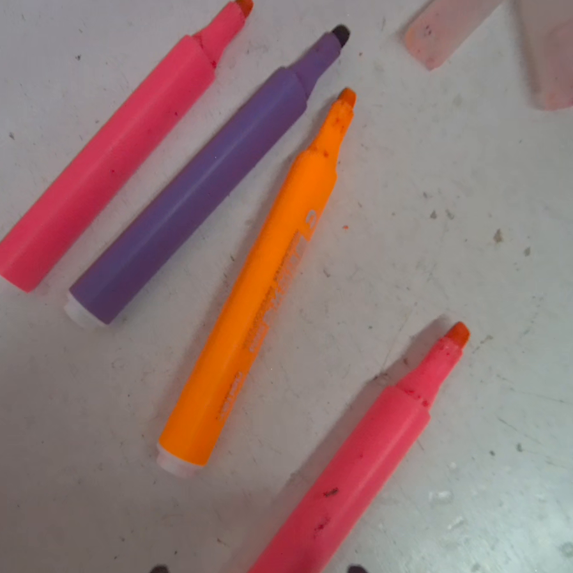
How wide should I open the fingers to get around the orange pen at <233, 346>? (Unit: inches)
0.6 inches, roughly.
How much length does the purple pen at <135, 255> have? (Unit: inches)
It's 4.8 inches long.
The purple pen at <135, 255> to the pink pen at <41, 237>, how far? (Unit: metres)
Straight line: 0.032 metres.
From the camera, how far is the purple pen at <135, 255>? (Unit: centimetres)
About 13.1 centimetres from the camera.
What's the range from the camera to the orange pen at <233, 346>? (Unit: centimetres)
12.3 centimetres.
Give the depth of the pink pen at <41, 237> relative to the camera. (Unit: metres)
About 0.135 metres.
